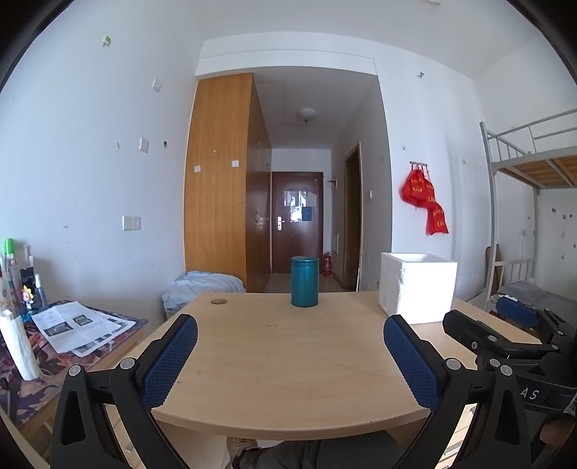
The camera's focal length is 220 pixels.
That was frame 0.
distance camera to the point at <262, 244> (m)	3.003
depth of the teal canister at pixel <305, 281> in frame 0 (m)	0.636
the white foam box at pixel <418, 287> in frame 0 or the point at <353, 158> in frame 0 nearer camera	white foam box at pixel <418, 287> in frame 0
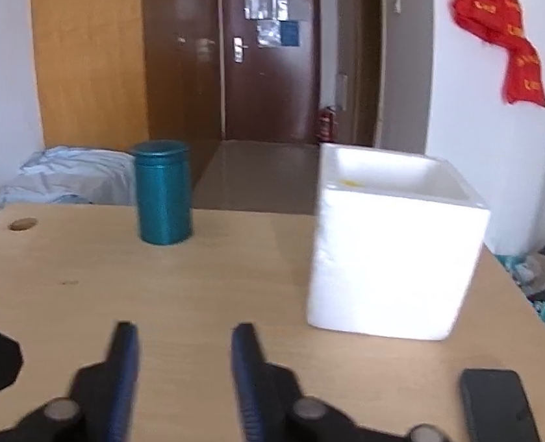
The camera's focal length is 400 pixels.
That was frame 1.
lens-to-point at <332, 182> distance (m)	0.370
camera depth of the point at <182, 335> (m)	0.396
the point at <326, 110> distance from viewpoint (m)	3.968
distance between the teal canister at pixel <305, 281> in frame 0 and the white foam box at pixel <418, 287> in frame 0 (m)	0.313
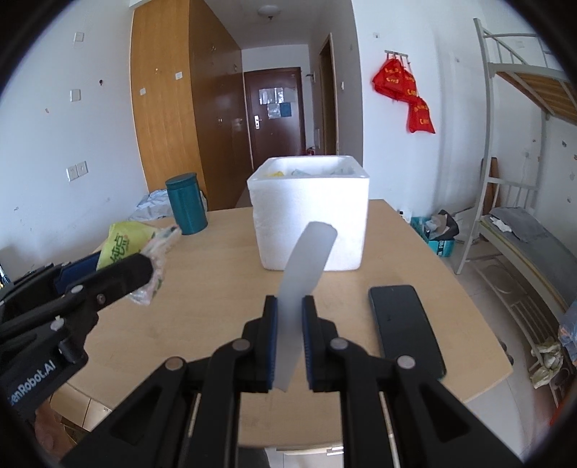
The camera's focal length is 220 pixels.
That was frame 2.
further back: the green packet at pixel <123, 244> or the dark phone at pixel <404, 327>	dark phone
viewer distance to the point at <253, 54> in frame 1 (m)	3.829
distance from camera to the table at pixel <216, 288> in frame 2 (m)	0.346
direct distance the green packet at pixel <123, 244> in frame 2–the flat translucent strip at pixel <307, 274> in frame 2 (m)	0.118
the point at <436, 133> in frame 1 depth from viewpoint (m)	1.602
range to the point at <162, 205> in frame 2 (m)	1.449
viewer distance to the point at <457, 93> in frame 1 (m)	1.524
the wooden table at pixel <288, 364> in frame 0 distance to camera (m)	0.353
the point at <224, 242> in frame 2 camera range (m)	0.471
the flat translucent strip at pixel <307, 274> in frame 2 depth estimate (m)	0.128
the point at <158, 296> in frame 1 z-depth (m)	0.455
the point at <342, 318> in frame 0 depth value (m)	0.556
